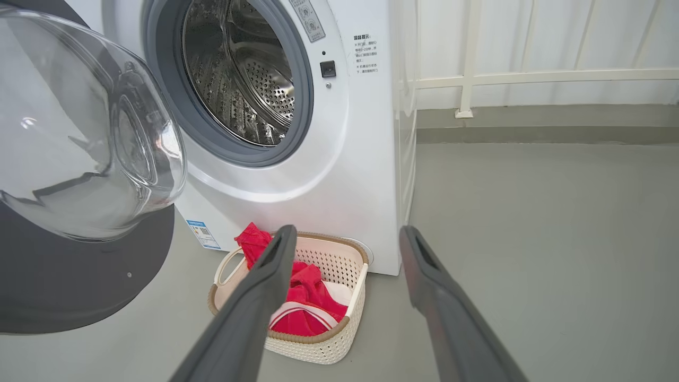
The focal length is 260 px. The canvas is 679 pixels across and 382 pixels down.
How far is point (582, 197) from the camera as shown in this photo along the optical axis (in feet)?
2.559

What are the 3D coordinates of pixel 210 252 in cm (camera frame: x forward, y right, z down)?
(85.5, -41.8, 13.0)

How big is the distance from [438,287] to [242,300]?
2.27 inches

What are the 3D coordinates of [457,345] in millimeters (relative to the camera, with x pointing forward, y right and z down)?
(63, 29, 32)

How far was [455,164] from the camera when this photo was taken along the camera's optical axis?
105.6 centimetres

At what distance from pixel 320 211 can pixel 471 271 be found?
39.8 cm

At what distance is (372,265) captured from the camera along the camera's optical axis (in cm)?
62.8

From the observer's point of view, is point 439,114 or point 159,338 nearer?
point 159,338

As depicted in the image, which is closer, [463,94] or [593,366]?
[593,366]

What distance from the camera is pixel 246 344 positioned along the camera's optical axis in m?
0.066

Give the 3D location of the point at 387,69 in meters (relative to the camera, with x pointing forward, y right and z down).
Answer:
(0.362, 0.069, -0.200)

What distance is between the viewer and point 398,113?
1.376 ft

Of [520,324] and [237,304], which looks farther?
[520,324]

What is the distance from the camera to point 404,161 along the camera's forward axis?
0.548 metres

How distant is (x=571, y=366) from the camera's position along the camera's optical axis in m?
0.439

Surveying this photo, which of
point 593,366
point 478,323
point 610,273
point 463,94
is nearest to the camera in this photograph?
point 478,323

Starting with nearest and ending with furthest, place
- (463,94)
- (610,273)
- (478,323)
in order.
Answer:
(478,323) < (610,273) < (463,94)

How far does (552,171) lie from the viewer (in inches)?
35.99

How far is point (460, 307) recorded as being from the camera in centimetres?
7.1

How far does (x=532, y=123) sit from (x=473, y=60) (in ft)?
1.195

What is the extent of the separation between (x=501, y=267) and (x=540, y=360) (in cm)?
22.2

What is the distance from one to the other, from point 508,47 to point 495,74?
0.112m

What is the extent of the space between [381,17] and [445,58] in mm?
1046
